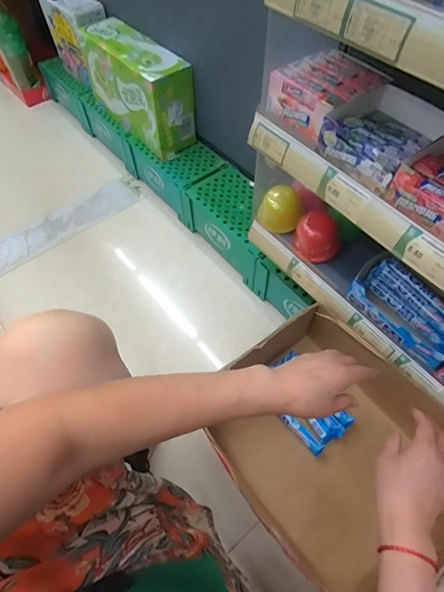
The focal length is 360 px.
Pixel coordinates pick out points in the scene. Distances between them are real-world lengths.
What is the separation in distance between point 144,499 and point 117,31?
104.0 centimetres

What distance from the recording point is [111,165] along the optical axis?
5.041 feet

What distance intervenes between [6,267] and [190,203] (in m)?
0.498

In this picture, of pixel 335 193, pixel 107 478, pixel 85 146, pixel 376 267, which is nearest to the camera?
pixel 107 478

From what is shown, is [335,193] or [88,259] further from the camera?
[88,259]

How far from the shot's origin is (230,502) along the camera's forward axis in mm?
659

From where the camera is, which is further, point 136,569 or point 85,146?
point 85,146

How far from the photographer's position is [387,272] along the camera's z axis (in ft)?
1.890

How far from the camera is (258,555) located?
24.13 inches

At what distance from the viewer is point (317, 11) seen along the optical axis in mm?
360

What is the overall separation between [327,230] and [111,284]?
22.32 inches

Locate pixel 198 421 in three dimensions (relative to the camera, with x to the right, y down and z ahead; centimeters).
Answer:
(-2.1, 11.3, 32.8)

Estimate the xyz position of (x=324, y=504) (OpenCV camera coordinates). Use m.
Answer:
(0.164, 0.333, 0.581)

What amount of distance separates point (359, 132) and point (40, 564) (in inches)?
22.20

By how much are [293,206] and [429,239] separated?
27.4 cm

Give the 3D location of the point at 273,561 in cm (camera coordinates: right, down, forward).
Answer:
(8.6, 44.4, 60.8)

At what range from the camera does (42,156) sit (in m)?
1.515

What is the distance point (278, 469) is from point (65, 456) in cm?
45.8

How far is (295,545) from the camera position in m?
0.567

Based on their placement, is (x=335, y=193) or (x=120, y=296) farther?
(x=120, y=296)

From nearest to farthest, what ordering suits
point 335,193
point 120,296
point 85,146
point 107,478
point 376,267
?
point 107,478 < point 335,193 < point 376,267 < point 120,296 < point 85,146

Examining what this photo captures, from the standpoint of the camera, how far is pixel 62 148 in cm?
148.0

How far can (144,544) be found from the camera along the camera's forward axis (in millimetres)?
392
